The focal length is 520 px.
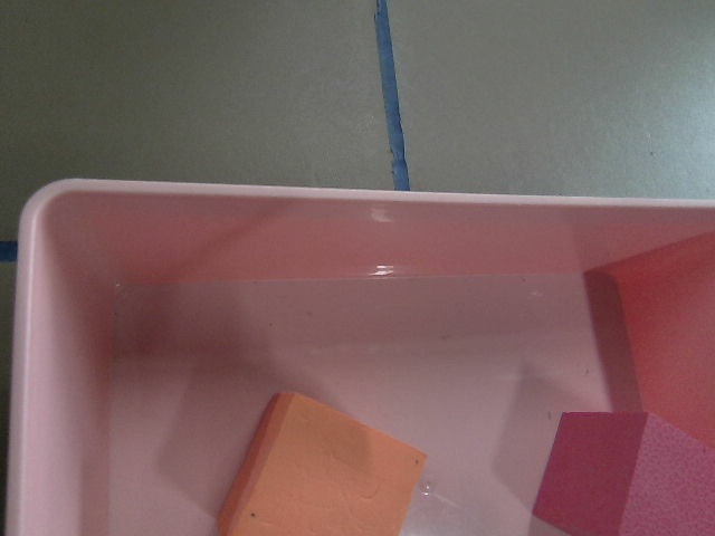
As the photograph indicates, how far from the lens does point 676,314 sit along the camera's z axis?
0.303 metres

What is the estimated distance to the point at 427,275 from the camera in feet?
0.983

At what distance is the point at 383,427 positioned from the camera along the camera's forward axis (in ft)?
0.894

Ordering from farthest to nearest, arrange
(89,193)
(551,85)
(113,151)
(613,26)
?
(613,26)
(551,85)
(113,151)
(89,193)

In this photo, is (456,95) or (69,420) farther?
(456,95)

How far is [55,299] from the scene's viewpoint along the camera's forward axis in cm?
16.9

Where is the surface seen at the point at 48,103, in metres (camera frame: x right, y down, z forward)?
(-0.158, -0.086, 0.264)

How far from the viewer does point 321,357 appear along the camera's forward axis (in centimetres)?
27.2

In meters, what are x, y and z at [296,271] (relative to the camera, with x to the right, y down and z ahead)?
(-0.031, 0.000, 0.265)

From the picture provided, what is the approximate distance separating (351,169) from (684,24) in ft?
1.101

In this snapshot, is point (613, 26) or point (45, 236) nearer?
point (45, 236)

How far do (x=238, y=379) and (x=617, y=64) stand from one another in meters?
0.358

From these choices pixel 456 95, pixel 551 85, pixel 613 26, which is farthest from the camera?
pixel 613 26

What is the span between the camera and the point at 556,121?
36.2cm

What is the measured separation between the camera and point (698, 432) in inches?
11.40

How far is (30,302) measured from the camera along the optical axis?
0.488 feet

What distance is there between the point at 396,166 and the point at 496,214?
0.112 m

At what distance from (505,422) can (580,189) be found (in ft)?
0.550

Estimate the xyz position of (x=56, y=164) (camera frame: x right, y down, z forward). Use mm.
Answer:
(-150, -53, 258)

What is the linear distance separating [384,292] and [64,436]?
0.168m

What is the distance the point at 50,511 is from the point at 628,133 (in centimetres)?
40.5

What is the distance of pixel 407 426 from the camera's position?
0.276 metres

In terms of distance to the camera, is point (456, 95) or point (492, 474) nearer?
point (492, 474)
